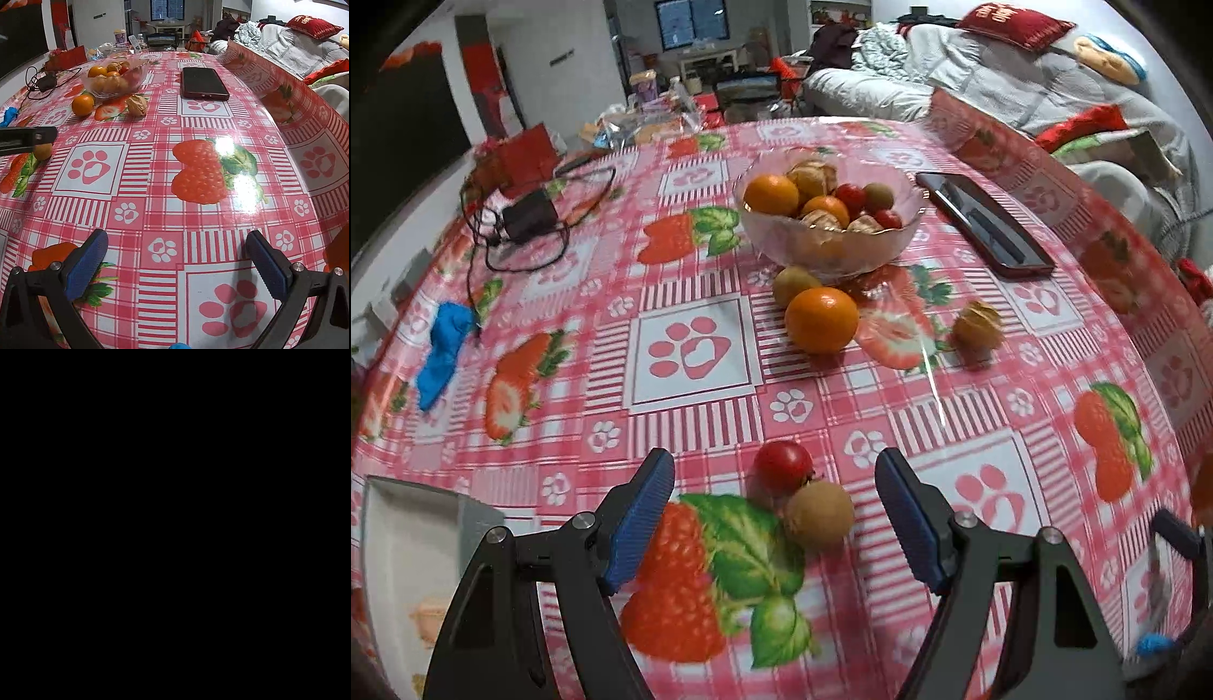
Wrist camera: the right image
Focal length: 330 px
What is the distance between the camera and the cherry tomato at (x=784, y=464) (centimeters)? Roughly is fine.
About 12 cm.

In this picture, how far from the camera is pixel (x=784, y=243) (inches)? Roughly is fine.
About 7 in.

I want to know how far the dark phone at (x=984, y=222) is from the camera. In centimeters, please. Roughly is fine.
About 22 cm.

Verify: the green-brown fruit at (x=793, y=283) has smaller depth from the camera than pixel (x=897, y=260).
Yes.

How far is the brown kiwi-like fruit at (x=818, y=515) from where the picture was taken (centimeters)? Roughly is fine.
About 11 cm.

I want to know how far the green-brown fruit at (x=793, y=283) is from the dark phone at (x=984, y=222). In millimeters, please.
About 196 mm.

